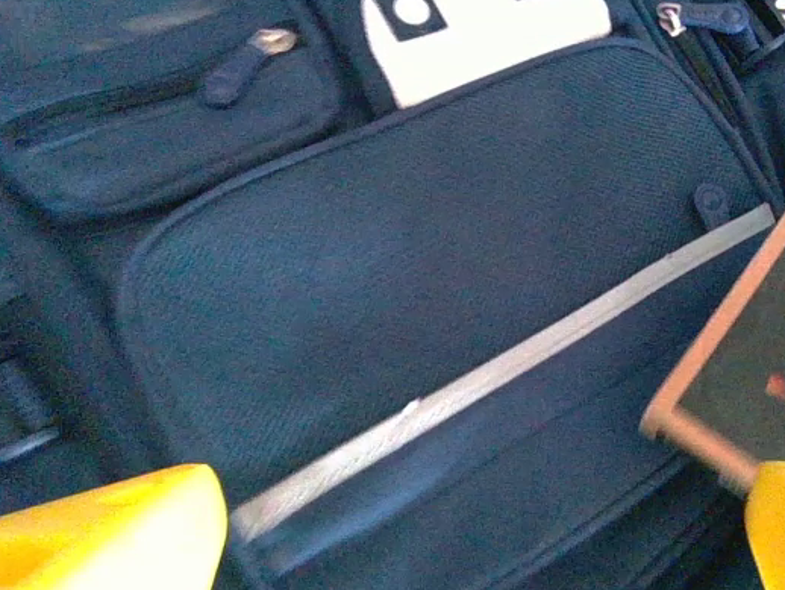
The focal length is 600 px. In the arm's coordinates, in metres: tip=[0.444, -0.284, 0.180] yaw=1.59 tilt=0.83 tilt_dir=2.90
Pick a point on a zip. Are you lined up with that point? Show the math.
Zip: at (61, 119)
Where the gripper would land if lowered vertically: (402, 494)
Error right in the picture ≈ -0.116 m
Error up in the picture ≈ 0.116 m
Picture right, in the arm's axes = (cos(yaw), sin(yaw)) = (cos(1.59), sin(1.59)) = (-0.019, 1.000)
Picture up, in the arm's axes = (-sin(yaw), cos(yaw)) = (-1.000, -0.019)
Move = error right × picture right + error up × picture up = -0.116 × (-0.019, 1.000) + 0.116 × (-1.000, -0.019) = (-0.114, -0.118) m
Target = tip + move = (0.444, -0.284) + (-0.114, -0.118) = (0.330, -0.402) m
Length of the move = √((-0.114)² + (-0.118)²) = 0.164 m
Lined up (within 0.02 m)? 0.164 ≥ 0.02, so no
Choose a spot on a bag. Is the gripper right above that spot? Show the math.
Bag: at (375, 202)
Where the gripper would land if lowered vertically: (402, 494)
Error right in the picture ≈ -0.012 m
Error up in the picture ≈ 0.097 m
Picture right, in the arm's axes = (cos(yaw), sin(yaw)) = (cos(1.59), sin(1.59)) = (-0.019, 1.000)
Picture up, in the arm's axes = (-sin(yaw), cos(yaw)) = (-1.000, -0.019)
Move = error right × picture right + error up × picture up = -0.012 × (-0.019, 1.000) + 0.097 × (-1.000, -0.019) = (-0.097, -0.014) m
Target = tip + move = (0.444, -0.284) + (-0.097, -0.014) = (0.347, -0.298) m
Length of the move = √((-0.097)² + (-0.014)²) = 0.098 m
Lined up (within 0.02 m)? 0.098 ≥ 0.02, so no
